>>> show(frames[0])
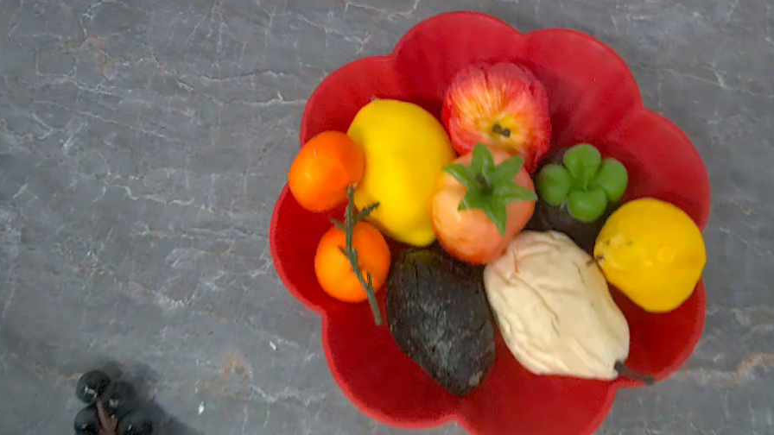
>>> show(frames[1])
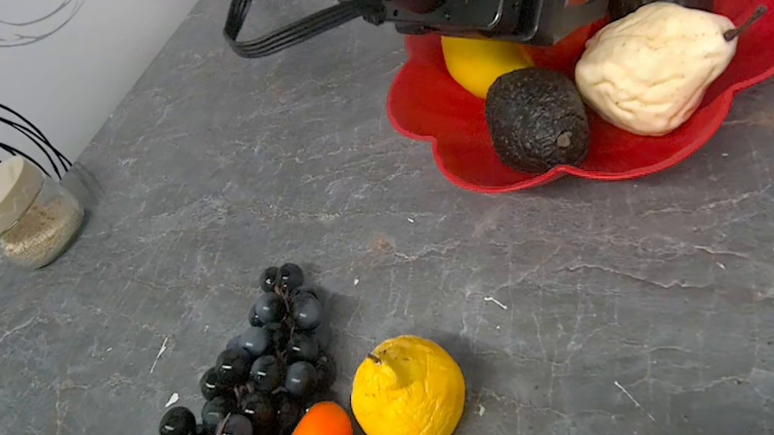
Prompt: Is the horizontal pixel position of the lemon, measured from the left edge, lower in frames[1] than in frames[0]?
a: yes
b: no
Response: a

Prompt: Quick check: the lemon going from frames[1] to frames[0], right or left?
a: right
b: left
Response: a

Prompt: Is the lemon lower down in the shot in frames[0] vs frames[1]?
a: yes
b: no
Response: b

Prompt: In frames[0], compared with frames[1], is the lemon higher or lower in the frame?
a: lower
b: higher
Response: b

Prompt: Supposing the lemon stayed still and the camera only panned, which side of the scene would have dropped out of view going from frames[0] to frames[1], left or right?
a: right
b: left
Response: b

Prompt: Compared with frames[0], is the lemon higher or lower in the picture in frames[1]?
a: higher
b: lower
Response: b

